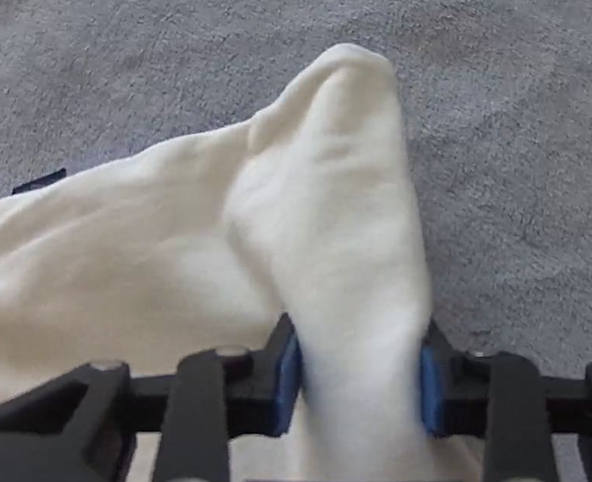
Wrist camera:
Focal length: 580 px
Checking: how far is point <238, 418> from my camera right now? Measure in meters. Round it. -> 0.10 m
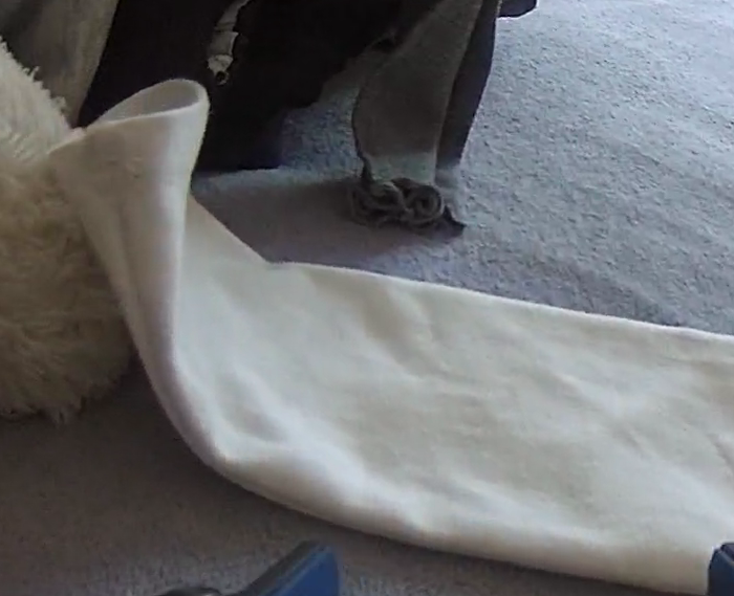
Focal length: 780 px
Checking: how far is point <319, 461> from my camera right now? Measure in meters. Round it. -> 0.18 m
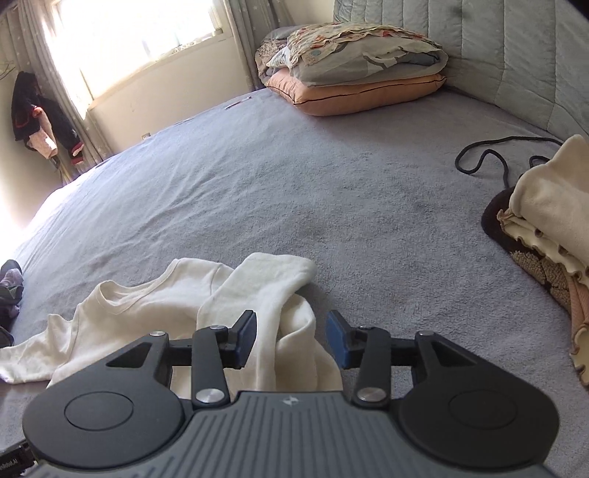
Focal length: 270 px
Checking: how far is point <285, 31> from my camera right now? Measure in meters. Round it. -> 1.38 m
